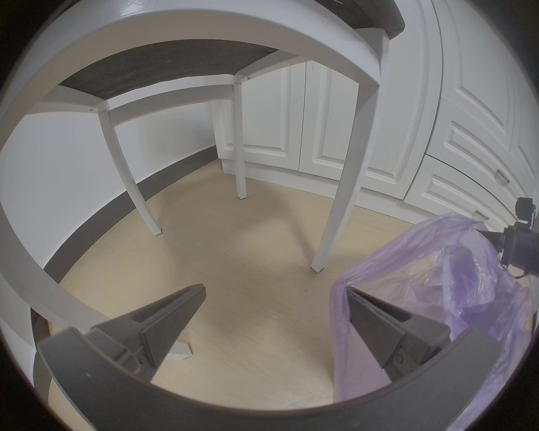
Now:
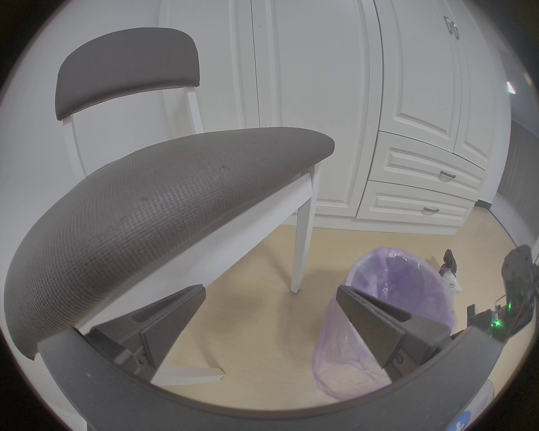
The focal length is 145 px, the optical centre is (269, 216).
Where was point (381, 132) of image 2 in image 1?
[442, 100]
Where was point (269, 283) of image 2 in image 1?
[286, 253]
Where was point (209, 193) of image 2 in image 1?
moved
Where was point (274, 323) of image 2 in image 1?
[280, 306]
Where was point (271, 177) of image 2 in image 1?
moved
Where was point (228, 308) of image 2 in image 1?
[225, 270]
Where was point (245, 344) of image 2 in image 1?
[232, 323]
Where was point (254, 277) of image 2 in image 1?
[268, 242]
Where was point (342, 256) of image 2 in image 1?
[381, 243]
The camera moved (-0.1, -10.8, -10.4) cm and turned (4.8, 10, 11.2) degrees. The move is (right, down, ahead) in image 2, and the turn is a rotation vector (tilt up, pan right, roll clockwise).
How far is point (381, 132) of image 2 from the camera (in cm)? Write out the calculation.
In image 1: (442, 100)
Lens distortion: too large to triangulate
Estimated depth: about 36.4 cm
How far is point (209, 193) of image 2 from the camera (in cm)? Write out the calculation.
In image 1: it moved, so can't triangulate
Estimated depth: about 6.1 cm
